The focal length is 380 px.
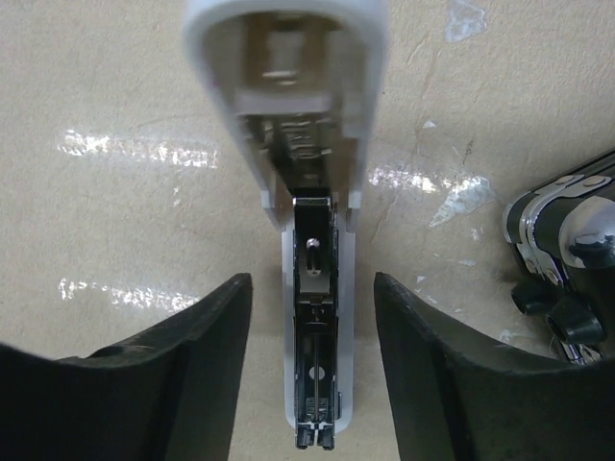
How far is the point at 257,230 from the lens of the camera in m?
0.16

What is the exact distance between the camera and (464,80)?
15.2 centimetres

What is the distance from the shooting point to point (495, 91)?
5.98 inches

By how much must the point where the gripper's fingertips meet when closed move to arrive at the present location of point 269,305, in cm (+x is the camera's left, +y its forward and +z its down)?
(1.9, 1.9, 1.3)

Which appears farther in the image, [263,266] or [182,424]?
[263,266]

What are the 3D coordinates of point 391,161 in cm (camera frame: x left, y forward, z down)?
(-3.2, 15.7, -3.1)

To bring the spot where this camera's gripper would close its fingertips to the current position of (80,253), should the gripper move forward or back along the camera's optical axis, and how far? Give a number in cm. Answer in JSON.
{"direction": "forward", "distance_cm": 1.8}

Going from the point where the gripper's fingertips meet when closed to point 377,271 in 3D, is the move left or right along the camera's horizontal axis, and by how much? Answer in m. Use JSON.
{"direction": "right", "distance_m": 0.028}

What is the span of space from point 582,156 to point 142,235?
0.620 feet

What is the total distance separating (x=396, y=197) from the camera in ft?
0.52

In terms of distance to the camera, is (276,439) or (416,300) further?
(276,439)

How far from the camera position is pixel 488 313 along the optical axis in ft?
0.54

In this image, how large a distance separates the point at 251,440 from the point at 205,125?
146 mm

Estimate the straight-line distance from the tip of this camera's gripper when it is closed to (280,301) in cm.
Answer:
2.5

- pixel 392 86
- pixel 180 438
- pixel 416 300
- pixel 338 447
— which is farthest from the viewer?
pixel 338 447

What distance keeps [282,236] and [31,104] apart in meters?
0.12

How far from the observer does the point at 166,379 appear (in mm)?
67

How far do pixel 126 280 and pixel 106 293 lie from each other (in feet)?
0.04

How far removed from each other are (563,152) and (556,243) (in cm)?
6.1

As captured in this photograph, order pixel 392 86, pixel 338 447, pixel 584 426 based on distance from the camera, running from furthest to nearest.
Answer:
pixel 338 447 → pixel 392 86 → pixel 584 426

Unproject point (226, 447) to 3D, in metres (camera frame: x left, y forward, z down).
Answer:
(0.026, 0.111, 0.062)

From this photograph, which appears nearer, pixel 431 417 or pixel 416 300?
pixel 431 417

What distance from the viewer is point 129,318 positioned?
17.1 centimetres

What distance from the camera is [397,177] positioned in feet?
0.52

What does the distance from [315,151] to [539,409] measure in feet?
0.22

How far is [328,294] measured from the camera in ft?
0.44

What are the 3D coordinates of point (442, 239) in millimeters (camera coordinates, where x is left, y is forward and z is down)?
(-54, 161, 1)
